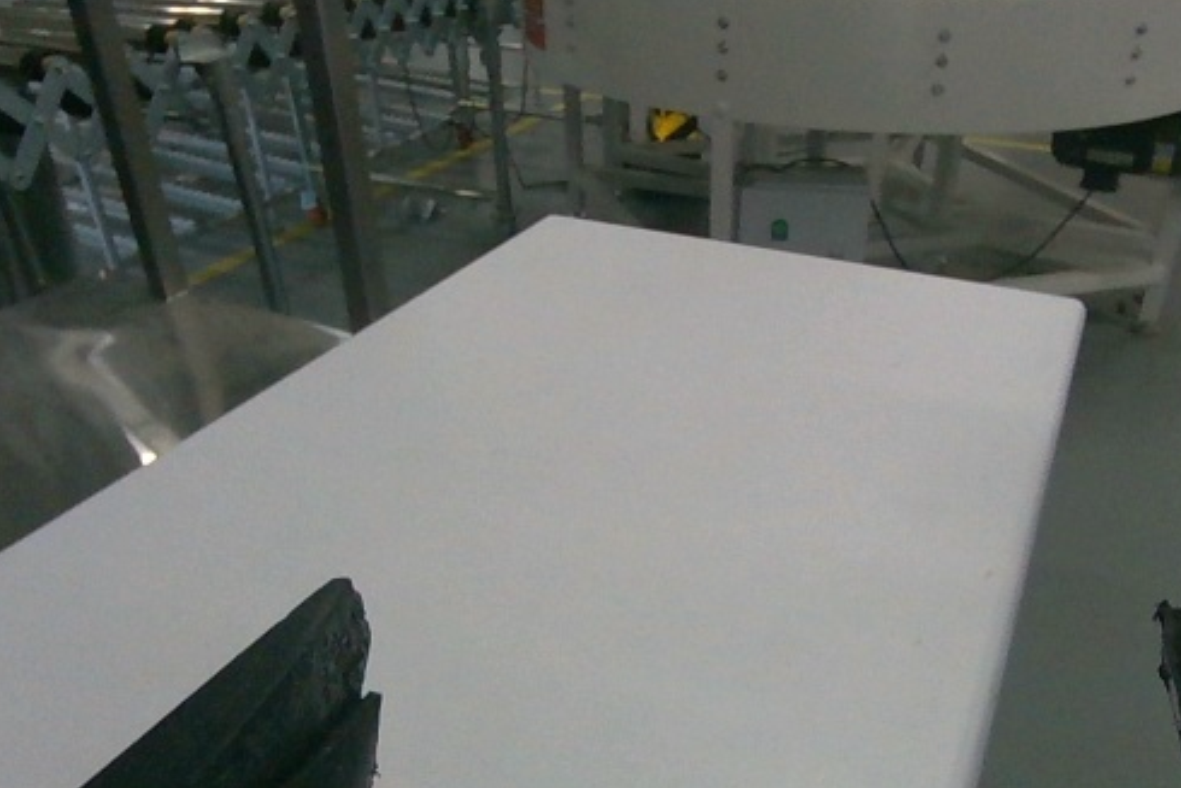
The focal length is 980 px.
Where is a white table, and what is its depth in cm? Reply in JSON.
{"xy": [695, 471], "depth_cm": 58.9}
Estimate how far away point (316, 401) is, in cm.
66.0
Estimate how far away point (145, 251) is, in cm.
136.5
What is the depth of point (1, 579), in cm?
49.9
